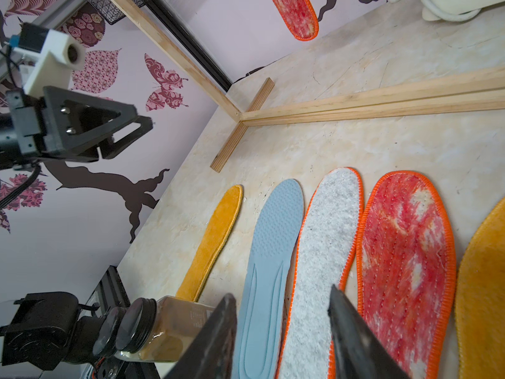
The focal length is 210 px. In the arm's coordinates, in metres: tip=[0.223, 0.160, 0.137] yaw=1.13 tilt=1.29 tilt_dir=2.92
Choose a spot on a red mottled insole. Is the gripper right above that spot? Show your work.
Red mottled insole: at (406, 254)
Going straight down, the gripper lands at: (374, 345)
Error right in the picture ~ 0.044 m
Error up in the picture ~ 0.056 m
Picture right, in the arm's axes = (cos(yaw), sin(yaw)) = (cos(1.13), sin(1.13)) = (0.427, 0.904)
Picture up, in the arm's axes = (-sin(yaw), cos(yaw)) = (-0.904, 0.427)
Move = error right * picture right + error up * picture up = 0.044 * (0.427, 0.904) + 0.056 * (-0.904, 0.427) = (-0.032, 0.064) m
Goal = tip + move = (0.223, 0.160) + (-0.032, 0.064) = (0.191, 0.224) m
Distance to move = sqrt((-0.032)**2 + 0.064**2) = 0.072 m
Lined up (within 0.02 m)? 0.072 >= 0.02, so no
